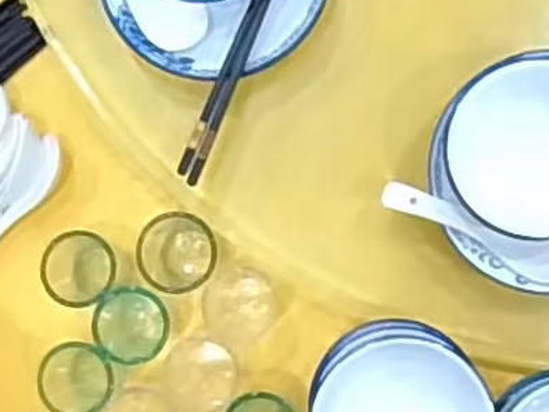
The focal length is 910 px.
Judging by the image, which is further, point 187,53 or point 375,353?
point 187,53

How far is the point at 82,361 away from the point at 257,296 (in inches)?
5.43

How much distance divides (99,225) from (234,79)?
0.148 metres

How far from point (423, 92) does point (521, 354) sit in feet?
0.668

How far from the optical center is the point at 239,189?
66.4cm

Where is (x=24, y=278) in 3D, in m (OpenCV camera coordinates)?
(-0.186, 0.054, 0.679)

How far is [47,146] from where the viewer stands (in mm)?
666

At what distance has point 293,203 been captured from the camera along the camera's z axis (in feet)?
2.181

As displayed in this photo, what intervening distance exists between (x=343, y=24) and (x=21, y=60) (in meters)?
0.249

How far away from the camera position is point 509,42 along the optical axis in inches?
26.64

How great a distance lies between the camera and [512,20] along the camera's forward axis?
67.9 centimetres

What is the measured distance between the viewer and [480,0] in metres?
0.680

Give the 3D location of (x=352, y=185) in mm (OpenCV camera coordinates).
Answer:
(57, -15, 667)

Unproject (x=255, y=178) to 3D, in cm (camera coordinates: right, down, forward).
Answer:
(-1.4, -2.0, 66.4)

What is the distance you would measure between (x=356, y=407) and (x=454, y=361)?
0.222ft

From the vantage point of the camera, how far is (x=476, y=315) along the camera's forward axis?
0.647 meters

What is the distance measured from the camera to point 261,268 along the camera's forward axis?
0.661 meters

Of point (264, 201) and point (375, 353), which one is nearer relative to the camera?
point (375, 353)

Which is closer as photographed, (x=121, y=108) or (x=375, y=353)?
(x=375, y=353)

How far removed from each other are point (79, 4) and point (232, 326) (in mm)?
271

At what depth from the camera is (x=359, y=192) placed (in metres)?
0.667
